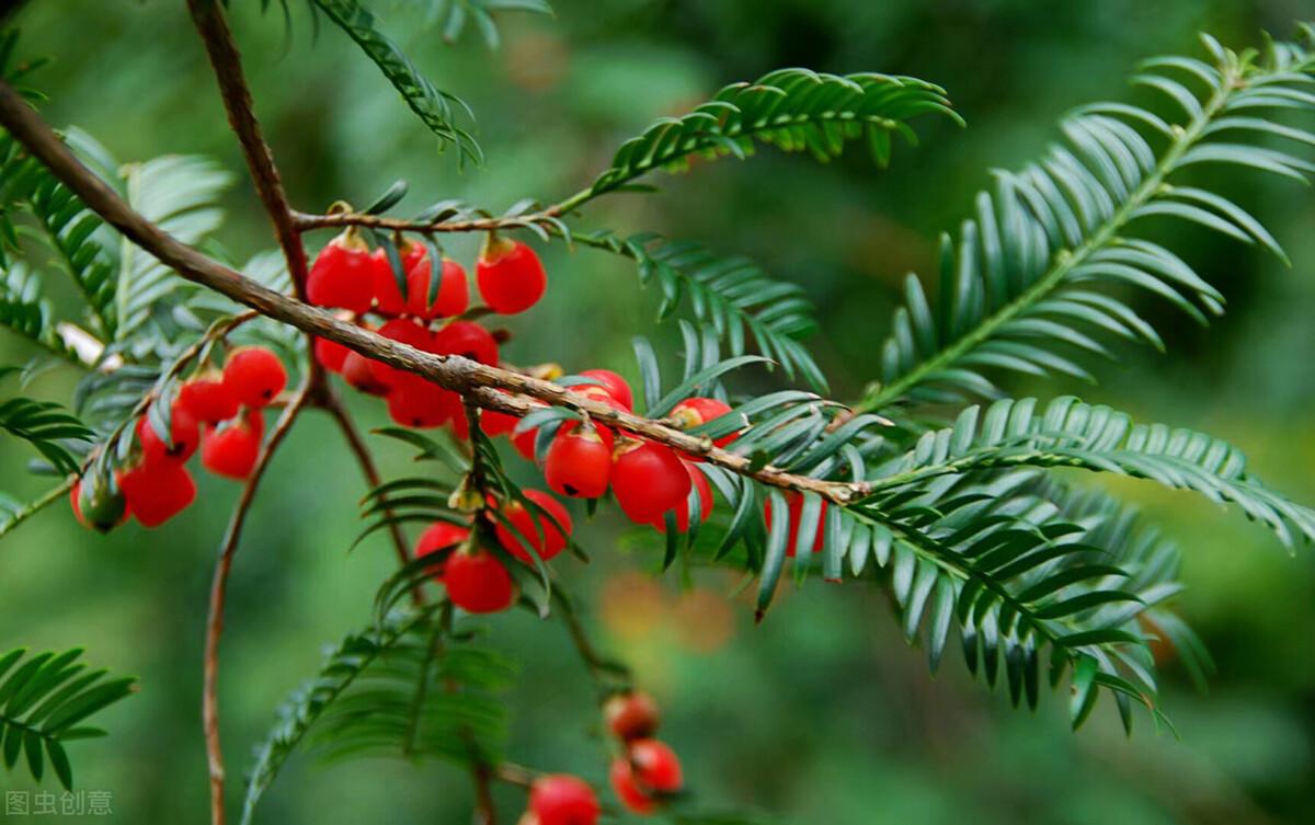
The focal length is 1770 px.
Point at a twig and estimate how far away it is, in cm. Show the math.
Pixel: (369, 473)
Endpoints: (330, 389), (422, 602)
Size in pixels = sqrt((422 - 330)**2 + (602 - 389)**2) = 232 px
Real size ~ 3.6 cm
Depth = focal length * real size / size in pixels = 1770 * 3.6 / 232 = 27.5 cm
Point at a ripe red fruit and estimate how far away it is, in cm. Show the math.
Pixel: (649, 480)
Endpoints: (624, 442), (666, 510)
Size in pixels = sqrt((666 - 624)**2 + (510 - 442)**2) = 80 px
Real size ~ 1.0 cm
Depth = focal length * real size / size in pixels = 1770 * 1.0 / 80 = 22.1 cm
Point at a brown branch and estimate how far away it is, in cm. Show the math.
Pixel: (416, 225)
Endpoints: (296, 222), (559, 215)
Size in pixels = sqrt((559 - 296)**2 + (222 - 215)**2) = 263 px
Real size ~ 3.5 cm
Depth = focal length * real size / size in pixels = 1770 * 3.5 / 263 = 23.6 cm
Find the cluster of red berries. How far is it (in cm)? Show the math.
Pixel: (420, 316)
Endpoints: (317, 342), (546, 286)
Size in pixels = sqrt((546 - 317)**2 + (342 - 286)**2) = 236 px
Real size ~ 3.3 cm
Depth = focal length * real size / size in pixels = 1770 * 3.3 / 236 = 24.8 cm
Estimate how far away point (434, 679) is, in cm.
29.1
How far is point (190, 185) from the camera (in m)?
0.313
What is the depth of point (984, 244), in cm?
27.7
